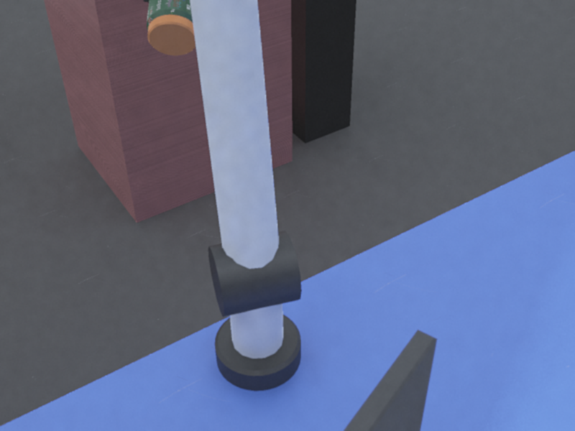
Comparing point (x=428, y=348) and the jar at (x=170, y=26), the smaller distance from the camera belongs to point (x=428, y=348).
Along the camera's viewing axis, point (x=574, y=98) is 240.3 cm out.
A string stretched from point (x=397, y=24) to the jar at (x=170, y=26) would measure 201.6 cm.
Comparing point (x=23, y=191) and point (x=283, y=402), the smaller distance from the camera belongs to point (x=283, y=402).
The distance between the lens and point (x=397, y=24) is 281.0 cm.
Point (x=290, y=285) sits 74.7 cm from the camera.
